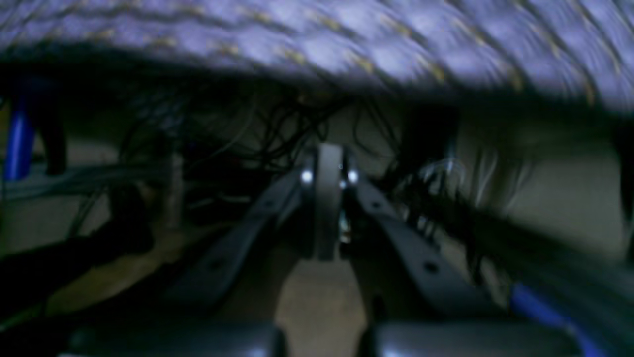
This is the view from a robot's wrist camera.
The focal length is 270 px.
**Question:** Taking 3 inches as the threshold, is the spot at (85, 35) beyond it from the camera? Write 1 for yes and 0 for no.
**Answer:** 1

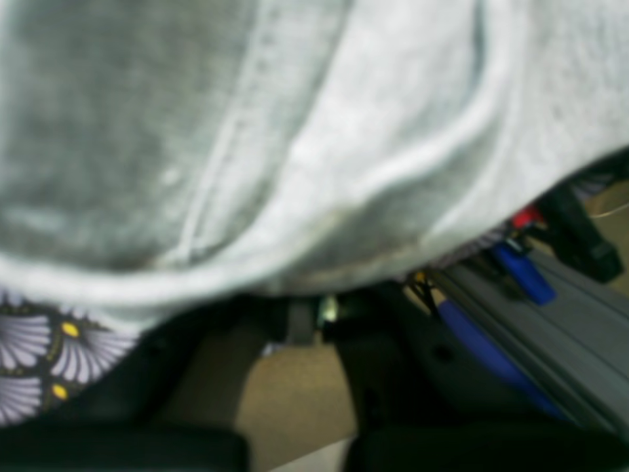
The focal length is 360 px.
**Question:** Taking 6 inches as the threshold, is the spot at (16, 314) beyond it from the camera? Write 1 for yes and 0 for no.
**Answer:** 0

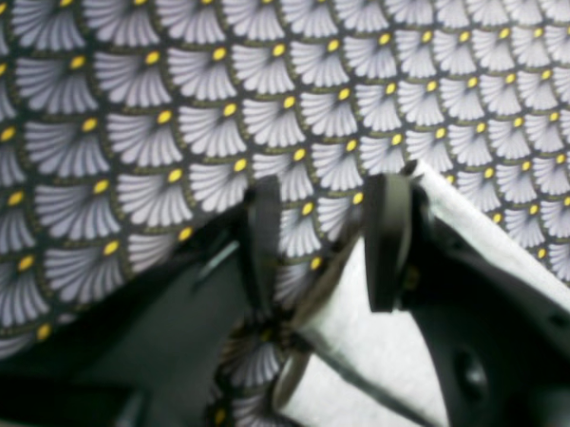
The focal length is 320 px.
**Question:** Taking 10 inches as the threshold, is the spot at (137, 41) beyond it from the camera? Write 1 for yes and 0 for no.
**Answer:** 0

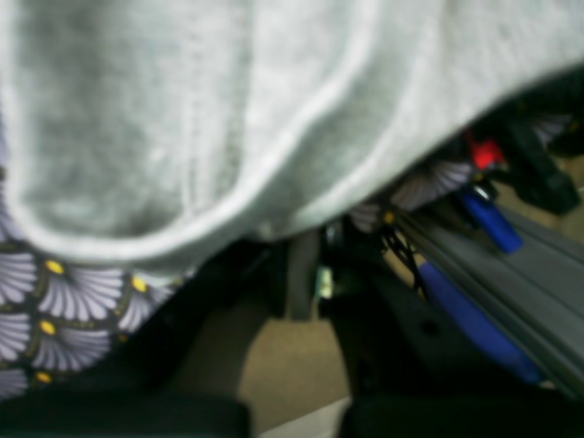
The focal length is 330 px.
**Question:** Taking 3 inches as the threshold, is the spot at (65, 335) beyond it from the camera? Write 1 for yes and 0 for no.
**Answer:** 1

